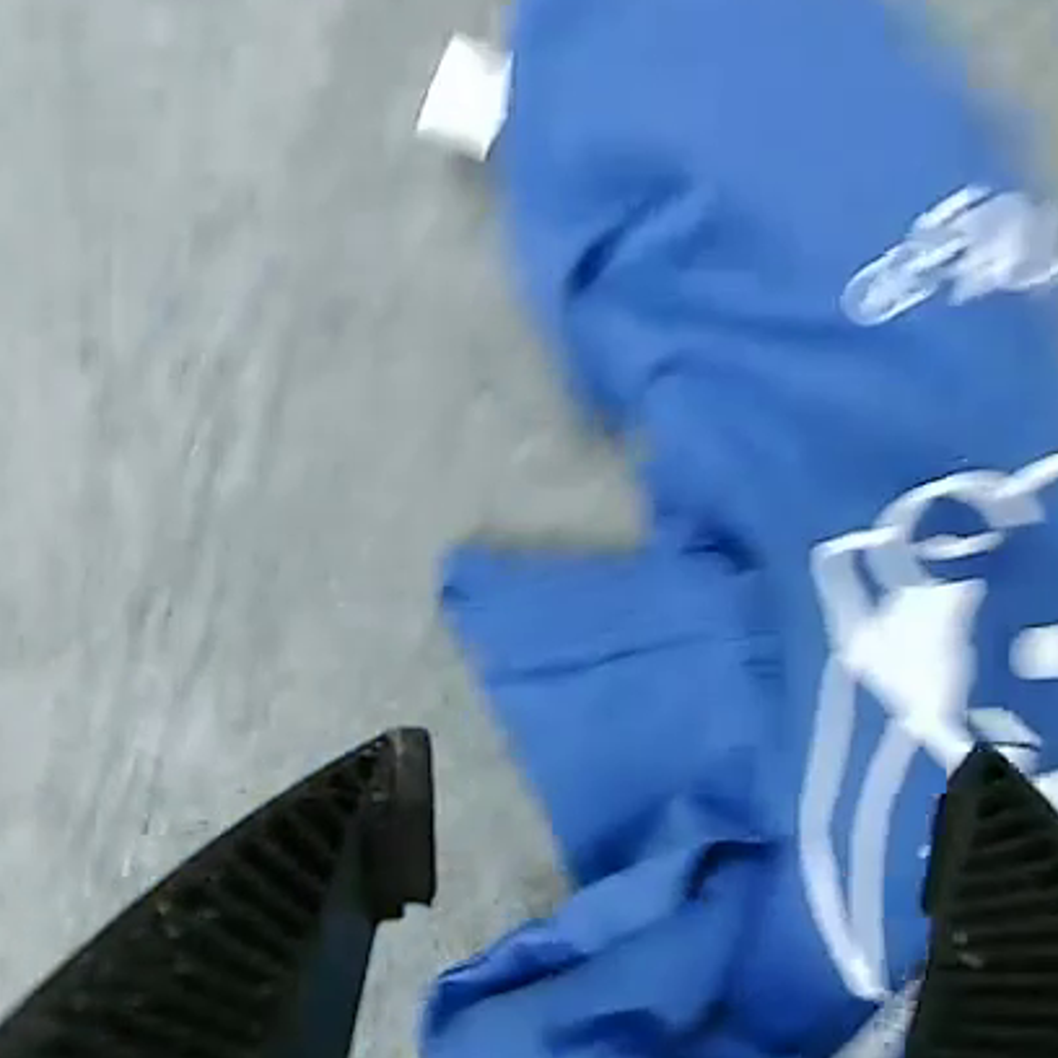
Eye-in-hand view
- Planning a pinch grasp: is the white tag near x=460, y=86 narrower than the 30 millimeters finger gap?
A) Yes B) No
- A) Yes
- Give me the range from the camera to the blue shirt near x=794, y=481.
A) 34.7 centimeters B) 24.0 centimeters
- B) 24.0 centimeters
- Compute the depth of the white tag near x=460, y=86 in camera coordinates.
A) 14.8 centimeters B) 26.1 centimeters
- B) 26.1 centimeters
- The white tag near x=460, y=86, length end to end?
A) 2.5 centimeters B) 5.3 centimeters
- A) 2.5 centimeters
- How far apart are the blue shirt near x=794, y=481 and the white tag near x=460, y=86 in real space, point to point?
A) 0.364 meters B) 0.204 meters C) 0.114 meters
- C) 0.114 meters
